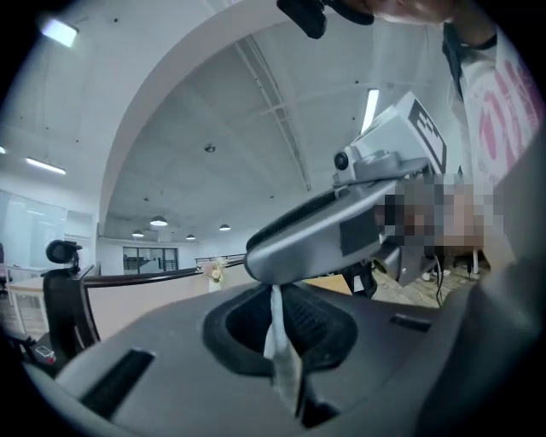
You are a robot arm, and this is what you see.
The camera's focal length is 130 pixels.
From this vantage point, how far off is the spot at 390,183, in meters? 0.068m
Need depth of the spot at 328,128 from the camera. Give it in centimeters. 254.8cm
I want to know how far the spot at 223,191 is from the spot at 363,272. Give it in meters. 4.825m
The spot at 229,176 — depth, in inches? 156.5in
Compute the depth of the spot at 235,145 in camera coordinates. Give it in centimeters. 284.4cm
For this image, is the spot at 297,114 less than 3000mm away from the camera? yes
